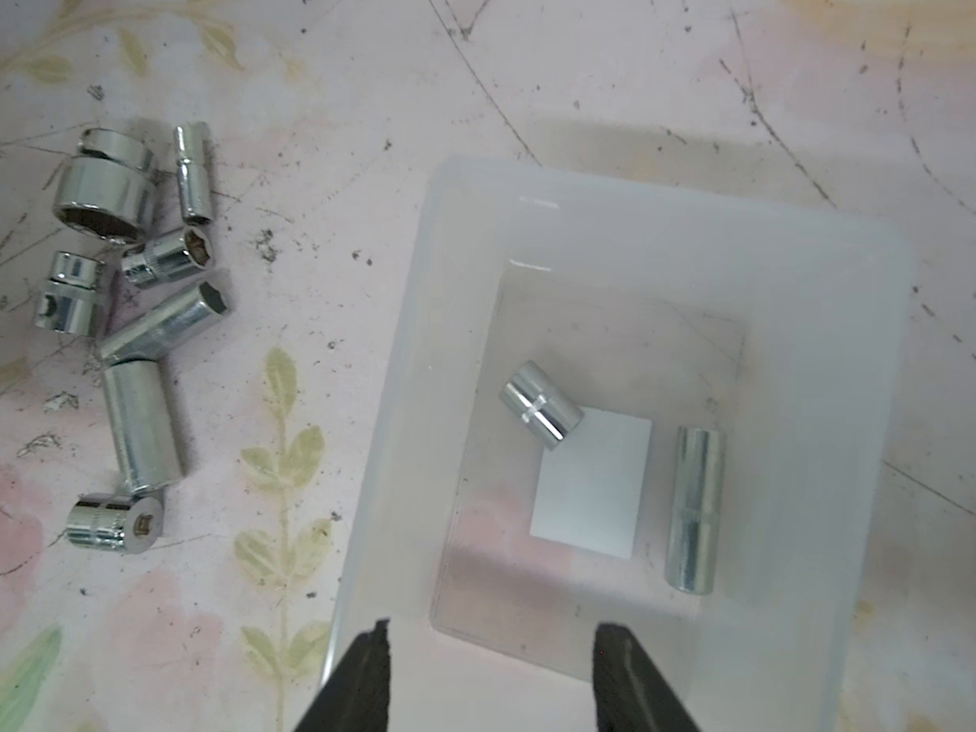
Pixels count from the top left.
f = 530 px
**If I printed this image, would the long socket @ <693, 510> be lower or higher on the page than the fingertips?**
higher

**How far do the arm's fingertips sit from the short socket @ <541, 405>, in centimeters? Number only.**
10.3

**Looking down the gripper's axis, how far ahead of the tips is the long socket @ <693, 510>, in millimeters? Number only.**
69

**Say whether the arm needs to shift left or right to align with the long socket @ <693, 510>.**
right

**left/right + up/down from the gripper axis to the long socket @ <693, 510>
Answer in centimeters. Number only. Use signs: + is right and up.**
(6.5, -2.9)

